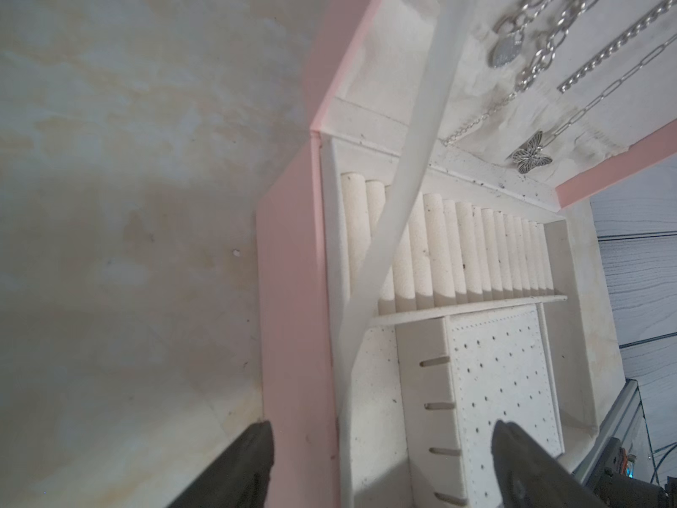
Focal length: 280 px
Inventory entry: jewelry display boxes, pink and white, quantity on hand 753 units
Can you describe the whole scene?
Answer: A pink and white jewelry box sits on a pale, marbled surface, with silver-coloured chains hanging inside its lid. Inside the box are a row of padded ring rolls and a panel dotted with small holes. A pale strap runs across the box, and two dark gripper fingers show at the bottom edge.
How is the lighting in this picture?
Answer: The lighting is soft and somewhat dim, with faint shadows on the surface.
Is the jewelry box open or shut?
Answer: The jewelry box is open.
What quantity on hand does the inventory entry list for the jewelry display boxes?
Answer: The entry lists 753 units on hand.
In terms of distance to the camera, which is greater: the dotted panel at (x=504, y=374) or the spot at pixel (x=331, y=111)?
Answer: the dotted panel at (x=504, y=374)
